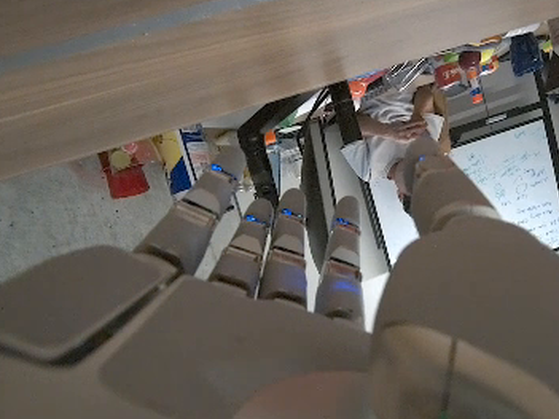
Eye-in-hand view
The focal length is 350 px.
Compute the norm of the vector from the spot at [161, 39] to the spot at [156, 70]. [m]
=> ~0.052 m.
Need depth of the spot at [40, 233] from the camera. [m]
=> ~0.668 m.
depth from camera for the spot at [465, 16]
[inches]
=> ~15.9 in.
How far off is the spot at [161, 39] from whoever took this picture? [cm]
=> ~30.7 cm.
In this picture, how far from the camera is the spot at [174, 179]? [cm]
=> ~84.5 cm.
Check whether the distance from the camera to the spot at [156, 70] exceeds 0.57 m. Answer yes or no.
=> No.
